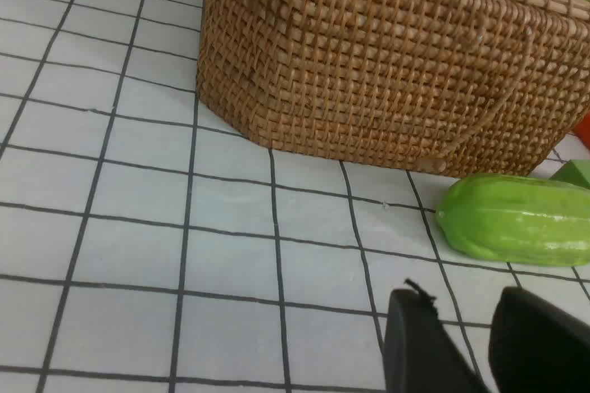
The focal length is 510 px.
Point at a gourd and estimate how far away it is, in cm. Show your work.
Position in the image: (530, 219)
Edge pixels: (524, 263), (532, 178)
Span in the image = sqrt((532 - 524)^2 + (263 - 178)^2) = 85 px
Real span: about 4.8 cm
Depth = focal length * real span / span in the image = 510 * 4.8 / 85 = 28.8 cm
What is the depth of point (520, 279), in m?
0.298
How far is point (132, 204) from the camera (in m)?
0.260
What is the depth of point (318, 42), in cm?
26.0
